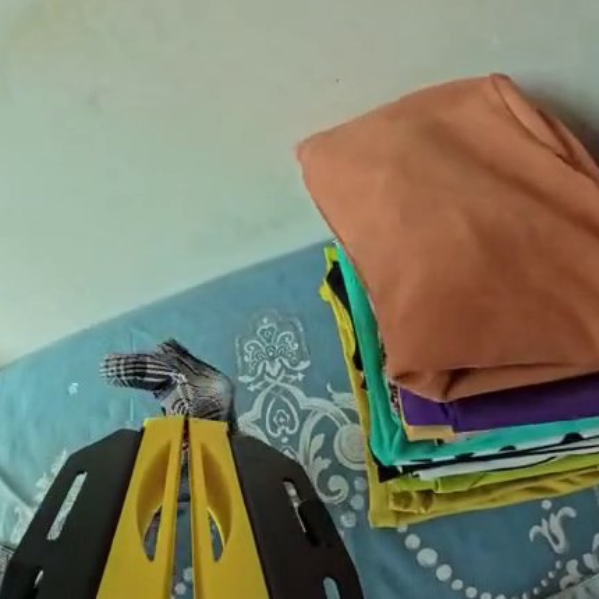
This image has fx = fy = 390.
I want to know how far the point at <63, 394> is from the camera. The z-distance from the camera to the point at <63, 394> is 62.7 centimeters.
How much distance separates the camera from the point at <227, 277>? Along the camera's viewing axis, the point at <227, 277> is 69.0 centimeters out.
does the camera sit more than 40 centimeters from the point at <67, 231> yes
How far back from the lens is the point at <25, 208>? Looking through the camera, the point at <25, 208> is about 55.6 centimeters away.
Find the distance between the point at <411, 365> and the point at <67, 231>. Going straight from the point at <411, 365> to the point at <67, 231> covers 60.3 centimeters.
